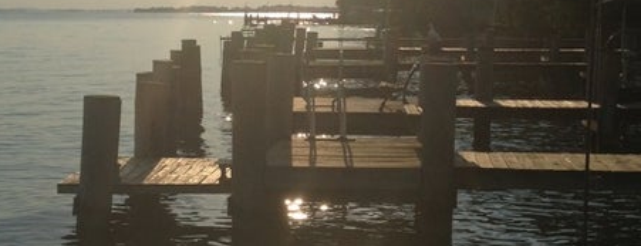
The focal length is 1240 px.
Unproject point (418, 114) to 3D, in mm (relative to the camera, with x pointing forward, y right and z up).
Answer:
(19082, 1507, 131)

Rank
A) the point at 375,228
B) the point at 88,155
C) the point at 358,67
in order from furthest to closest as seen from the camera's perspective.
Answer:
the point at 358,67
the point at 375,228
the point at 88,155

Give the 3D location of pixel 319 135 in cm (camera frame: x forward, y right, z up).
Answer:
(1733, -2, -18)

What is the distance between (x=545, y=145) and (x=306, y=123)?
735 centimetres

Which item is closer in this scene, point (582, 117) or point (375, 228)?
point (375, 228)

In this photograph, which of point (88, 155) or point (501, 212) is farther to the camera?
point (501, 212)

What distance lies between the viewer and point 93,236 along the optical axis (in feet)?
45.9

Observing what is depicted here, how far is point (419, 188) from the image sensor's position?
509 inches

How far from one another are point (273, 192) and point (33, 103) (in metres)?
26.8

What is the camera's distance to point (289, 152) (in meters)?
14.3

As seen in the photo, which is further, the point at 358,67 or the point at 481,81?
the point at 358,67

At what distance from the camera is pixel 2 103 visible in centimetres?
3879

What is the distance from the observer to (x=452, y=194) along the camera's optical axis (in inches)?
510

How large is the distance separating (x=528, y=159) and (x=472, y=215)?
3019 millimetres

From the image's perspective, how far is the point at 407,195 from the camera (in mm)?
13039

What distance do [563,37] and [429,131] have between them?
35.1 m

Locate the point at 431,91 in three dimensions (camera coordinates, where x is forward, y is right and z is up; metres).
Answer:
(12.87, 1.15, 0.32)

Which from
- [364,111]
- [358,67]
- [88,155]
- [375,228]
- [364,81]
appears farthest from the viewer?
[364,81]

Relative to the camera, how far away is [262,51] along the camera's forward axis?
59.4 feet

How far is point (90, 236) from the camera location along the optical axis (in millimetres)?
13961

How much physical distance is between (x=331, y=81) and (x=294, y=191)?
822 inches

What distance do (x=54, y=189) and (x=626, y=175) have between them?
9.84 m

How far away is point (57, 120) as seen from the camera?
32.6 meters
